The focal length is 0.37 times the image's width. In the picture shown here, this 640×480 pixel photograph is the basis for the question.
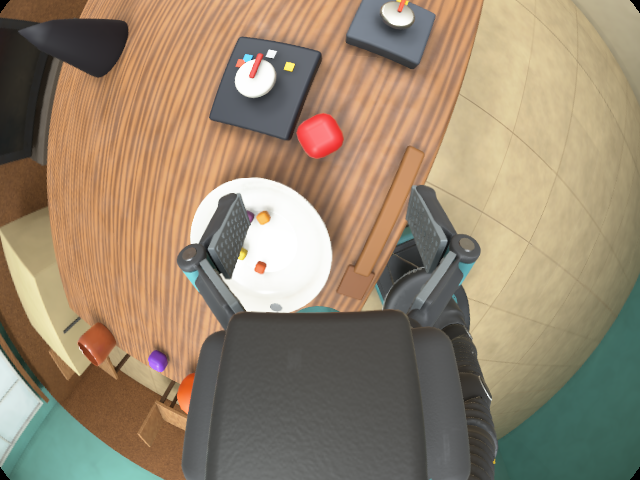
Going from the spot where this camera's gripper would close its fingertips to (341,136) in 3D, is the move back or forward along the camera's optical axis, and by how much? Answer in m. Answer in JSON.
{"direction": "forward", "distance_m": 0.141}

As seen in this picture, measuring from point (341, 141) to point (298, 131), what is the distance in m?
0.056

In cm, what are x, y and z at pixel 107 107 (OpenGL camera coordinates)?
(-44.9, 28.0, -29.8)

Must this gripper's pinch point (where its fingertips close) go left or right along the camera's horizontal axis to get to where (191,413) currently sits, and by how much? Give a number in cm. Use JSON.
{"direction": "left", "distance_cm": 3.5}

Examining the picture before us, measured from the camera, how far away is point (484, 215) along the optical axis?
1.075m

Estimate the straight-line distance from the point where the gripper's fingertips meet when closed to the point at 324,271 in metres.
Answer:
0.220

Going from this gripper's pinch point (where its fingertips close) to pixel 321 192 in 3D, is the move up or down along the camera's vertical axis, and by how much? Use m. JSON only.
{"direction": "up", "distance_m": 0.050}

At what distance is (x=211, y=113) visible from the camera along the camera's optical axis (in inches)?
11.20

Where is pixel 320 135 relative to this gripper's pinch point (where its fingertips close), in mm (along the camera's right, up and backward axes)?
(-3, 106, -135)

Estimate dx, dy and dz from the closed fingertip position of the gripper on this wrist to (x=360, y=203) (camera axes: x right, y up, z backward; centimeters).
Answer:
(5.8, 3.4, -21.8)

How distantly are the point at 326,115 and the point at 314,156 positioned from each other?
0.055 meters

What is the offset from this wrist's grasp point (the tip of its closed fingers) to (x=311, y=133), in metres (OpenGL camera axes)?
(-0.014, 0.109, -0.134)

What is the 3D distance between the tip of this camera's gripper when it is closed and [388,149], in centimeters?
23.7

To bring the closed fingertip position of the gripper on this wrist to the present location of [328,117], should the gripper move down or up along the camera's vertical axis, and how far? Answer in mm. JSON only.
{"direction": "up", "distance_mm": 130}

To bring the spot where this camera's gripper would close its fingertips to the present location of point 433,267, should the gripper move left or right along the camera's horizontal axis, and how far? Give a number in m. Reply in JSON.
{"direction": "right", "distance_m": 0.051}

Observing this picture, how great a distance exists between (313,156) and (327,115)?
0.184 feet

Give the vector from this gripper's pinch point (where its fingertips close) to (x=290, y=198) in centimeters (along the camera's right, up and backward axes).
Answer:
(-4.6, 3.8, -19.8)

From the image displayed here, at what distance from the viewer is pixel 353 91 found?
0.957ft

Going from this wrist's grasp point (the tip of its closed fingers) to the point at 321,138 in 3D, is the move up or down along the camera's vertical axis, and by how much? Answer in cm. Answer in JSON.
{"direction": "up", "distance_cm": 10.3}

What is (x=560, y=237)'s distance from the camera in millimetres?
1067
